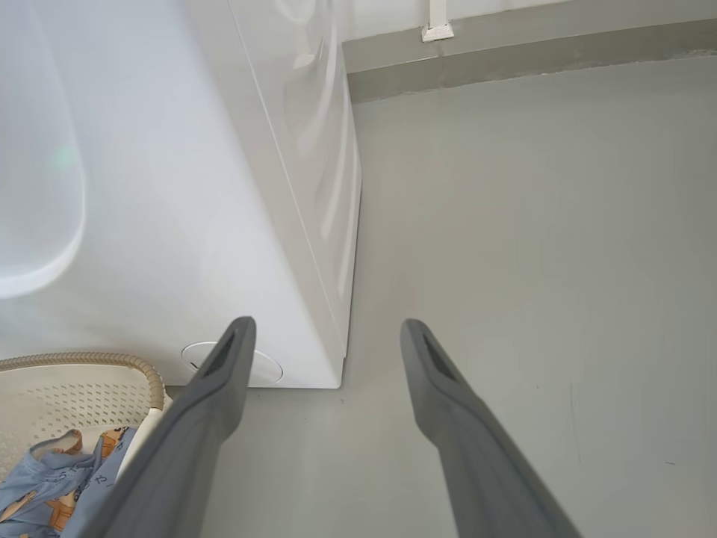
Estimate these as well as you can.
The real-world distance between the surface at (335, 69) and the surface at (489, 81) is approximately 0.518 m.
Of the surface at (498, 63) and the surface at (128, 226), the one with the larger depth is the surface at (498, 63).
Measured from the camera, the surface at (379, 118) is 0.813 m away.
